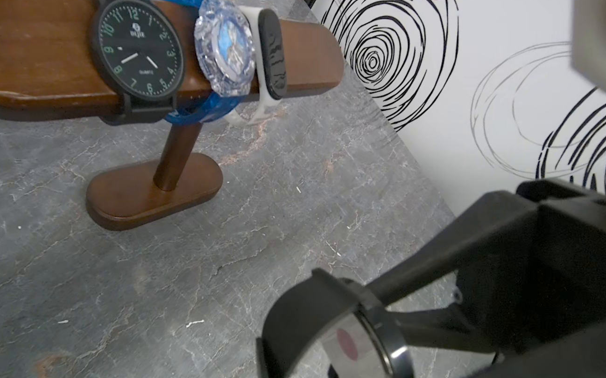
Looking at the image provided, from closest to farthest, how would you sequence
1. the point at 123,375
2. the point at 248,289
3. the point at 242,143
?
the point at 123,375, the point at 248,289, the point at 242,143

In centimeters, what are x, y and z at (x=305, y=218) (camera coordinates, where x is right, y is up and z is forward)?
(0.1, -3.5, 37.8)

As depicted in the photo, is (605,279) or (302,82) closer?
(605,279)

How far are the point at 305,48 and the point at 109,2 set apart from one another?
13.5 cm

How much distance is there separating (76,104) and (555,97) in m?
0.662

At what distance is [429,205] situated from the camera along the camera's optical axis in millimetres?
584

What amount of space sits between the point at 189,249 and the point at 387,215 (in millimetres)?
314

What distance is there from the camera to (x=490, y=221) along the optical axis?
0.127 m

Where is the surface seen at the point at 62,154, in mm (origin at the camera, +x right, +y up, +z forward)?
(-200, 27, 243)

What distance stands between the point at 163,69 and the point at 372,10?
66.6cm

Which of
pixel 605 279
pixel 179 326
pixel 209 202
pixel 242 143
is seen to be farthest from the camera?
pixel 242 143

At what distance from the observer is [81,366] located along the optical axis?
17.8 centimetres

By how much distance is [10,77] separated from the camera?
0.104 metres

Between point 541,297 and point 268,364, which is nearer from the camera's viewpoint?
point 268,364

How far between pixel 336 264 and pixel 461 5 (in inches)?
19.95

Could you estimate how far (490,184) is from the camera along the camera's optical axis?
635mm

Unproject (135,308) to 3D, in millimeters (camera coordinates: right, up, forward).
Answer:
(-126, -85, 216)

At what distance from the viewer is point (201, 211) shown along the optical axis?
0.971ft

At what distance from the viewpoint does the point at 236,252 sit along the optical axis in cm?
29.5

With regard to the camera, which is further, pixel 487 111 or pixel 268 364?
pixel 487 111

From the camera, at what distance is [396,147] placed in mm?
625

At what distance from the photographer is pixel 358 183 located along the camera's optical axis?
48.6 cm

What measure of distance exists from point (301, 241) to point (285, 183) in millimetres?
73
